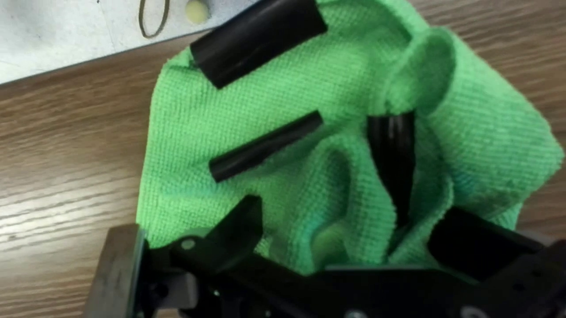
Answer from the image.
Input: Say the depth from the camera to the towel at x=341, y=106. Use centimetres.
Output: About 13.8 centimetres.
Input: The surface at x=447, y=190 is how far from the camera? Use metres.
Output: The surface at x=447, y=190 sits about 0.117 metres away.
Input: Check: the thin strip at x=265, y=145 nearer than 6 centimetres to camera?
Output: No
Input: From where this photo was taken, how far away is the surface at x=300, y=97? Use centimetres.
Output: 14.1 centimetres from the camera.
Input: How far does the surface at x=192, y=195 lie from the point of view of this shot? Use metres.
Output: Close to 0.153 metres.
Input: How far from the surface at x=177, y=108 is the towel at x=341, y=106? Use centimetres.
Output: ~7.5 centimetres
